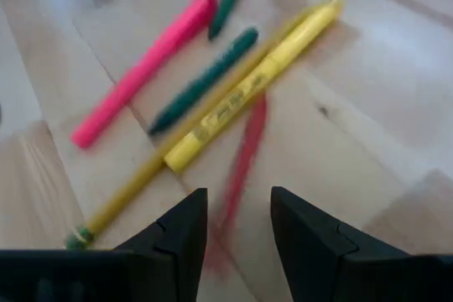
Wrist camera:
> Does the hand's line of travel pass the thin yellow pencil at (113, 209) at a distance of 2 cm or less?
no
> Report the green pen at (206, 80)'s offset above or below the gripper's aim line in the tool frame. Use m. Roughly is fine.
0.04 up
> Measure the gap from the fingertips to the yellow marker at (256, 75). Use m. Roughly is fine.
0.07
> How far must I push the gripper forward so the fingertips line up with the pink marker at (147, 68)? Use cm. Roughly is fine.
7
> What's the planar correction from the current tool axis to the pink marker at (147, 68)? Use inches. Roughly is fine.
2 left, 2 up
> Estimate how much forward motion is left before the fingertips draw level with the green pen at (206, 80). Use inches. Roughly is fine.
2
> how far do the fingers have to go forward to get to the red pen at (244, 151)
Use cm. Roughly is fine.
2
